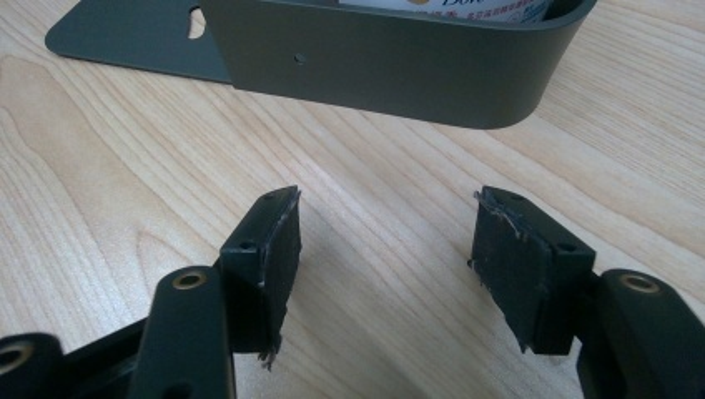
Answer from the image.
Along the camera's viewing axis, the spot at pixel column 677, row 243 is 108 mm out.
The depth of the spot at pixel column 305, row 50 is 121 mm.
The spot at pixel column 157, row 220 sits 120 mm from the camera.
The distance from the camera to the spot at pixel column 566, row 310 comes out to 65 mm.
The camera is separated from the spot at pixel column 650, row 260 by 106 mm.
